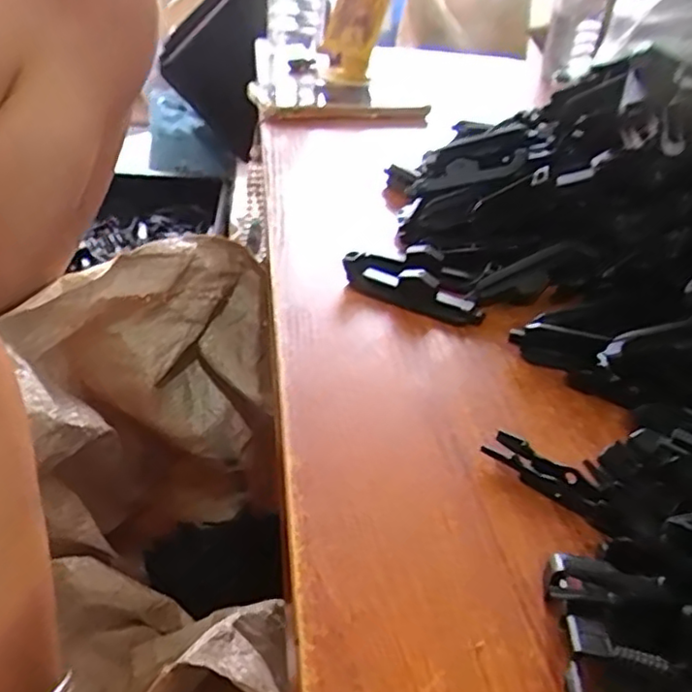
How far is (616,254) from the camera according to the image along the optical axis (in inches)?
13.40

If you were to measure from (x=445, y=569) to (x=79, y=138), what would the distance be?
0.815 ft

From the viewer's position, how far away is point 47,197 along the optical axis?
1.050 ft

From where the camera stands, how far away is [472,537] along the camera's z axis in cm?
21.3

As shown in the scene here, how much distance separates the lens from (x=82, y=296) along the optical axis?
0.382m

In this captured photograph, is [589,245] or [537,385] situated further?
[589,245]

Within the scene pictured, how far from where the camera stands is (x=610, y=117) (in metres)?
0.374

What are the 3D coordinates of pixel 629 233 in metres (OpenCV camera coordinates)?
(0.146, -0.058, 0.336)

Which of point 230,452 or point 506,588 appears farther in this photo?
point 230,452

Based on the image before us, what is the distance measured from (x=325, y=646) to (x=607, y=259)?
0.255 metres

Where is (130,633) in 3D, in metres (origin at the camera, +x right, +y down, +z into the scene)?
(-0.114, 0.152, 0.347)

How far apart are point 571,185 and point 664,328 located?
0.402ft

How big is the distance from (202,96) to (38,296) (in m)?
0.974

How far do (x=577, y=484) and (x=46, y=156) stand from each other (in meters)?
0.271

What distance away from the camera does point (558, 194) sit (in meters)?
0.378

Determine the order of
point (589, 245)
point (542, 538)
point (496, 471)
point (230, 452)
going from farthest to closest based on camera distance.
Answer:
1. point (230, 452)
2. point (589, 245)
3. point (496, 471)
4. point (542, 538)

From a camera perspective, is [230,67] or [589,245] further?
[230,67]

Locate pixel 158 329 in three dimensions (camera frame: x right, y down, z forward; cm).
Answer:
(-12.3, -1.1, 42.9)

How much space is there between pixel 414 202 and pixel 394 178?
59mm

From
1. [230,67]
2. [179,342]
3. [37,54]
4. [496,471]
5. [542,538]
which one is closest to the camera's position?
[542,538]

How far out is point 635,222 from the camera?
13.22 inches

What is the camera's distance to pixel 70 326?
15.26 inches

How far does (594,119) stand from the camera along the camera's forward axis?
0.405 m
